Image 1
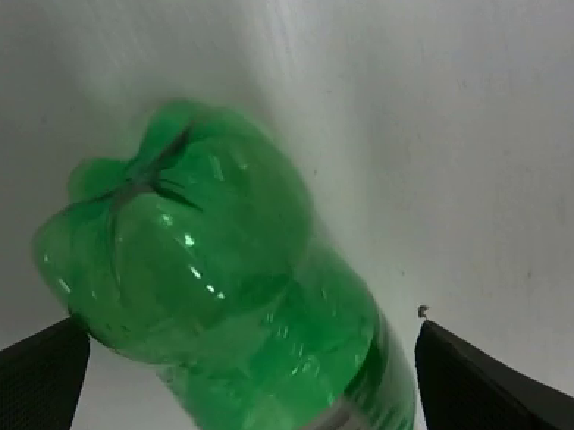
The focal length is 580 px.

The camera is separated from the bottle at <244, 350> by 12 cm.
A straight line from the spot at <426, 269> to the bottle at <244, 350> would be 8 cm long.
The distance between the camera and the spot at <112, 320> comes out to 12 cm.
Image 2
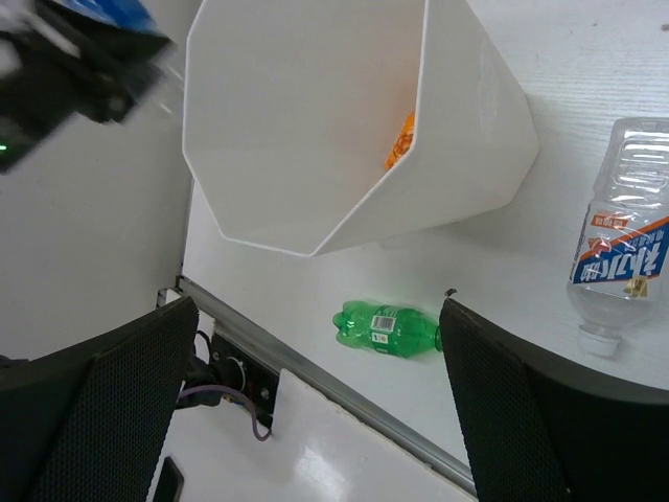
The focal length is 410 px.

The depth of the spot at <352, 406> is 59 cm.
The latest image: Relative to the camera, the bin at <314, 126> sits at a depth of 39 cm.
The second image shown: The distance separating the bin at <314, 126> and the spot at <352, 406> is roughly 40 cm.
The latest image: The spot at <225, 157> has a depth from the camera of 33 cm.
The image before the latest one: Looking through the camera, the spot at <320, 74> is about 15 cm away.
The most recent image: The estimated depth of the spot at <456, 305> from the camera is 13 cm.
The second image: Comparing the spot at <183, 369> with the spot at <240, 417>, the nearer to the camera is the spot at <183, 369>.
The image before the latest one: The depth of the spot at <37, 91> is 14 cm.
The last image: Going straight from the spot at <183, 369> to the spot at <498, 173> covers 29 cm.
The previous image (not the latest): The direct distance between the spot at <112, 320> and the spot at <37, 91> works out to 6 cm.
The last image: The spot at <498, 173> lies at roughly 33 cm from the camera.
